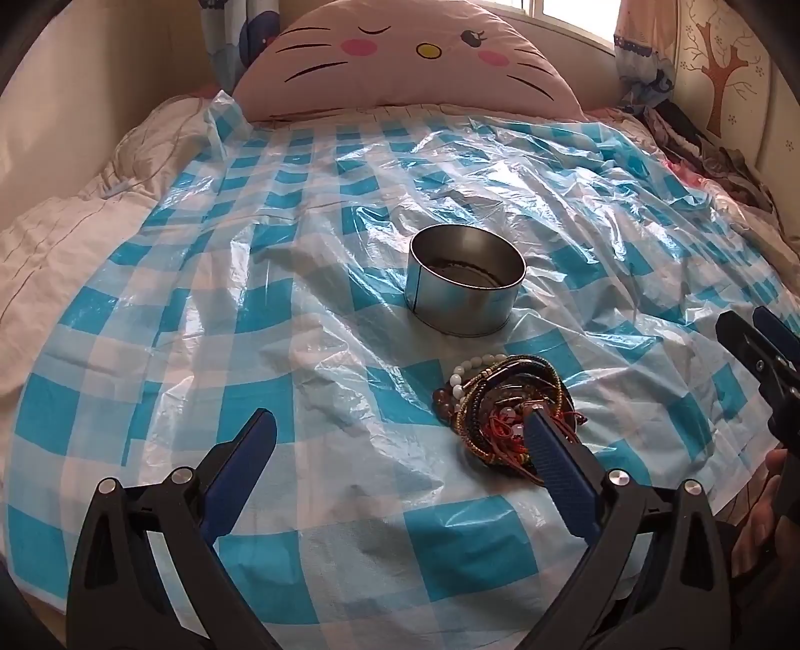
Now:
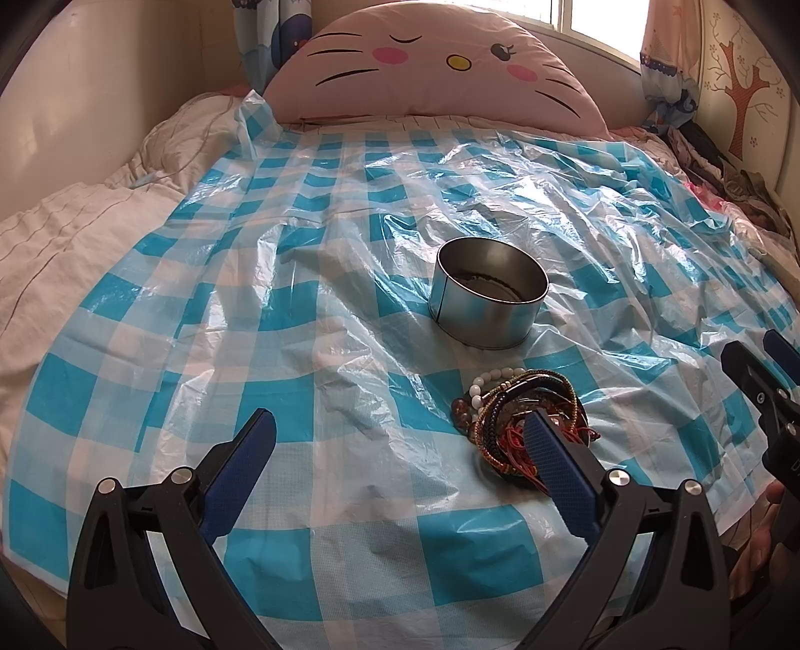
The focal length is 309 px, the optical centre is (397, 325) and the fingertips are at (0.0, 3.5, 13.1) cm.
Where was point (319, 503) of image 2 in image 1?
[305, 505]
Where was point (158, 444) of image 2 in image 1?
[143, 456]
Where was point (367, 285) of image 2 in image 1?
[341, 279]
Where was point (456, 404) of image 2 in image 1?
[437, 394]
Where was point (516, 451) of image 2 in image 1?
[500, 440]
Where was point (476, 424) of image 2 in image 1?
[458, 414]
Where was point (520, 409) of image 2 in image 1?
[503, 396]
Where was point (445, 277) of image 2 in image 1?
[418, 266]
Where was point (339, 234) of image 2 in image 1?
[311, 229]
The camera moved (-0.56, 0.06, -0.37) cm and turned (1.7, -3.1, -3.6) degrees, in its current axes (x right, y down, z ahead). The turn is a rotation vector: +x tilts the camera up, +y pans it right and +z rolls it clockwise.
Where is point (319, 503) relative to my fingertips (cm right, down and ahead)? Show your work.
Same point in image 1: (305, 505)
Lens distortion: too large to triangulate
Depth by eye ≈ 14.1 cm
Right of the camera ≈ -4.1 cm
Down from the camera ≈ 9.5 cm
Offset = (right, down, depth) - fingertips = (-4.1, 9.5, 14.1) - (0.0, 3.5, 13.1) = (-4.1, 6.0, 1.0) cm
Is that point where the fingertips would close? no
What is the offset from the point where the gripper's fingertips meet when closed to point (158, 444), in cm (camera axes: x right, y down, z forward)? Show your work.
Same point in image 1: (143, 456)
Lens distortion: too large to triangulate
Depth by eye ≈ 14.5 cm
Right of the camera ≈ -15.6 cm
Down from the camera ≈ 7.7 cm
Offset = (right, down, depth) - fingertips = (-15.6, 7.7, 14.5) - (0.0, 3.5, 13.1) = (-15.6, 4.2, 1.4) cm
Is that point where the fingertips would close? no
